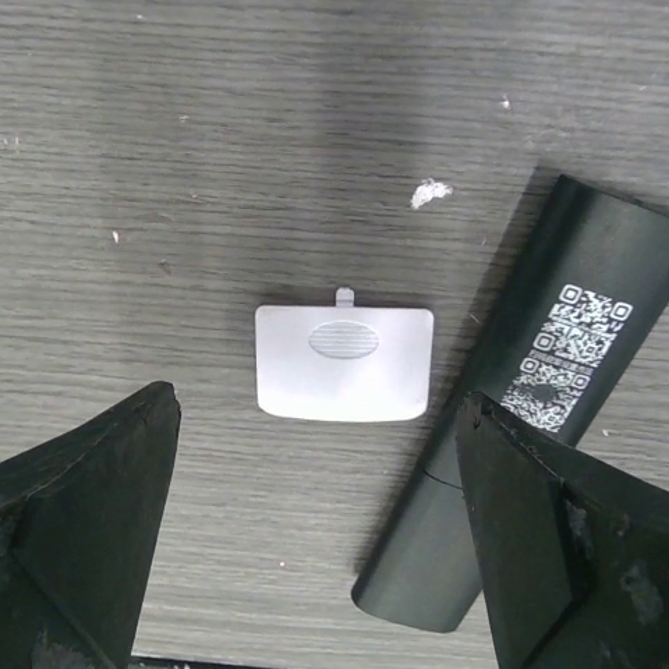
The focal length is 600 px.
Considering only horizontal position, should the black remote be moved right or left to be centred in the frame?
Answer:
left
i want the black remote at x=548, y=378 where the loose white battery cover at x=344, y=363 is. how far left/right, up/down and forward/back in camera terms? [cm]
Answer:
5.3 left, then 0.3 up, then 1.4 forward
